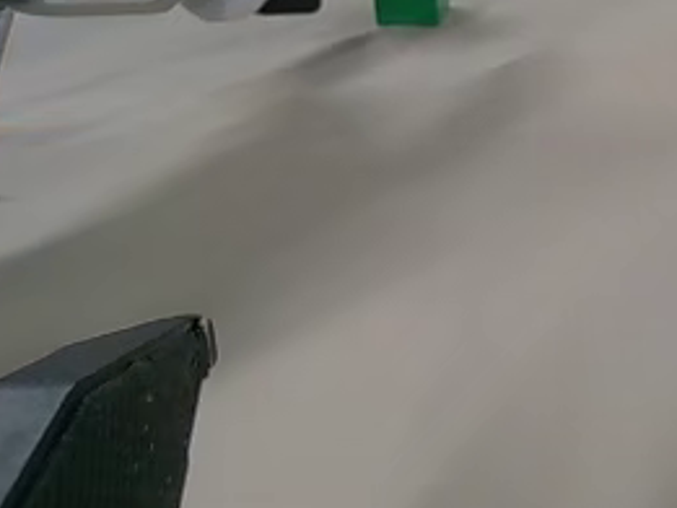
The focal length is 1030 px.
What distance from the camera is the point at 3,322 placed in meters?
0.308

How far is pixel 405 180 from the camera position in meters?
0.354

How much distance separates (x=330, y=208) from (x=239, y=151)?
6.2 cm

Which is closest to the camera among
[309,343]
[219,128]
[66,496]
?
[66,496]

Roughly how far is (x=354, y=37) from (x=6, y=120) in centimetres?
15.7

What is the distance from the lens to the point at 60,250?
0.341 meters

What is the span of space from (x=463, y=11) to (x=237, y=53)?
113 millimetres

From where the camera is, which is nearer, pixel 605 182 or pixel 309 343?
pixel 309 343

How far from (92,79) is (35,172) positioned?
94mm

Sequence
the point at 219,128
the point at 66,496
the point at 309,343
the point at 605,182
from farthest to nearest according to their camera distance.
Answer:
the point at 219,128, the point at 605,182, the point at 309,343, the point at 66,496

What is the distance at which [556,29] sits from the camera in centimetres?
47.4

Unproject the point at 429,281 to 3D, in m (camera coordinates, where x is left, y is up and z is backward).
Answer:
(-0.027, -0.007, -0.295)

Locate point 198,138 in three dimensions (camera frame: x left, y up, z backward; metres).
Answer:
(0.052, 0.045, -0.407)

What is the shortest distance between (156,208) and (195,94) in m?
0.103

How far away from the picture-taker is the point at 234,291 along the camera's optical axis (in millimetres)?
305

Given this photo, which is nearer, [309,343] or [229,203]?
[309,343]

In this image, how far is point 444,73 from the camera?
44.0 cm

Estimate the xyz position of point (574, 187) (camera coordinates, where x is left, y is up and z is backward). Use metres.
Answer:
(-0.078, 0.023, -0.333)

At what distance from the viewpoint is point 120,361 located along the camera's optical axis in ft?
0.283

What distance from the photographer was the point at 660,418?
0.229 metres

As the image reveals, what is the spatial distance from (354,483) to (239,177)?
0.169 m

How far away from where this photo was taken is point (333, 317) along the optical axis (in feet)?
0.937

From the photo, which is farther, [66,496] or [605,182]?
[605,182]
